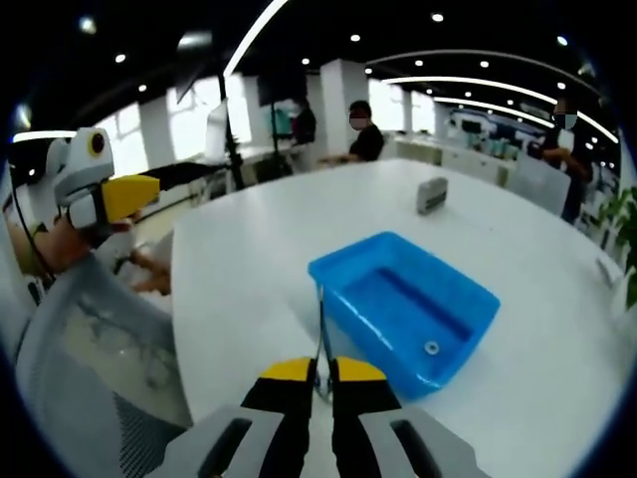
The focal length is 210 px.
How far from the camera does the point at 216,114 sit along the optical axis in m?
0.638

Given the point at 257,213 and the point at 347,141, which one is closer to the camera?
the point at 257,213

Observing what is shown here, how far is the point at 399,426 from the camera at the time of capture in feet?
0.157

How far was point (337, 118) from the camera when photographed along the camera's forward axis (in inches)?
133.04

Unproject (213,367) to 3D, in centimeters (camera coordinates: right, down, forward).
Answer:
(-10.9, 11.4, 17.1)

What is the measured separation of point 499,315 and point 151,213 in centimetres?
478.5

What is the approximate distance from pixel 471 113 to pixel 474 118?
0.179 m

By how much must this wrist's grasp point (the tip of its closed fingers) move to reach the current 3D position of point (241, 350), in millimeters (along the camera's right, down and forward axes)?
(-87, 36, 65)

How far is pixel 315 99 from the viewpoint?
11.930ft

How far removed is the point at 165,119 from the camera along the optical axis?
2406 mm

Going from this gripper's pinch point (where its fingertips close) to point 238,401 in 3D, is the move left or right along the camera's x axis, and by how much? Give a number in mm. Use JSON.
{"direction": "left", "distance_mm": 78}

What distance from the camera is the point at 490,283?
0.233 m

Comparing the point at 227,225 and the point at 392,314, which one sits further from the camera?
the point at 227,225

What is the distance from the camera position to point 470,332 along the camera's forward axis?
0.170m

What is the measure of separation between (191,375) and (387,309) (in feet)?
0.737

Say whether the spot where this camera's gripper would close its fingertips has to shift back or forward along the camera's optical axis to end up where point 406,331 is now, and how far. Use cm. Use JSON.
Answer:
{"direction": "forward", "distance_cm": 6.9}

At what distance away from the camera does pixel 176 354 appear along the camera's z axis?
0.179 m

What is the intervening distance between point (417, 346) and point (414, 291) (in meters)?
0.076

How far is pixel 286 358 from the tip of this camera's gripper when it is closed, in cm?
7.9

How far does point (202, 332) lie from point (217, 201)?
53.3 centimetres

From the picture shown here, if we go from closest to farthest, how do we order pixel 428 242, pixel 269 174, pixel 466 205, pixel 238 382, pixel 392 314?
pixel 238 382 < pixel 392 314 < pixel 428 242 < pixel 466 205 < pixel 269 174

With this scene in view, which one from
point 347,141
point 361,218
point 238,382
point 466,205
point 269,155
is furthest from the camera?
point 347,141

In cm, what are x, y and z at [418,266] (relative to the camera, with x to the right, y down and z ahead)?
(11.3, 1.3, 22.7)

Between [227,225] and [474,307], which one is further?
[227,225]

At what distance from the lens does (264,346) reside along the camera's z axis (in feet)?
0.641

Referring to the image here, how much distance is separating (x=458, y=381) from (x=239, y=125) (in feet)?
14.451

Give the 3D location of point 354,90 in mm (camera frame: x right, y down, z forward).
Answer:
(625, -3111, 3048)
